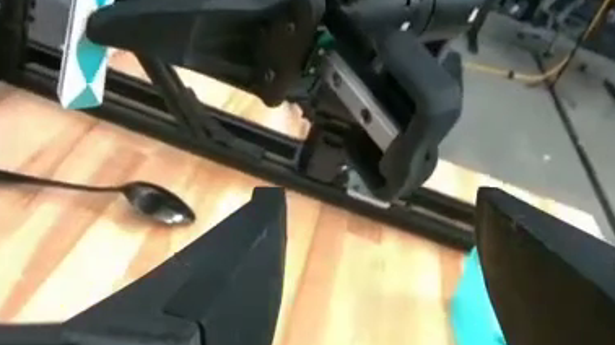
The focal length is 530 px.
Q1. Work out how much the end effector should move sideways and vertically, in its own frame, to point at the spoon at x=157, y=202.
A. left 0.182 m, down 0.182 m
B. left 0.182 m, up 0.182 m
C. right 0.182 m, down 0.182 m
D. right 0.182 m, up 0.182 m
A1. A

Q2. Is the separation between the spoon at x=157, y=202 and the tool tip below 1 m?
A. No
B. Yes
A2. B

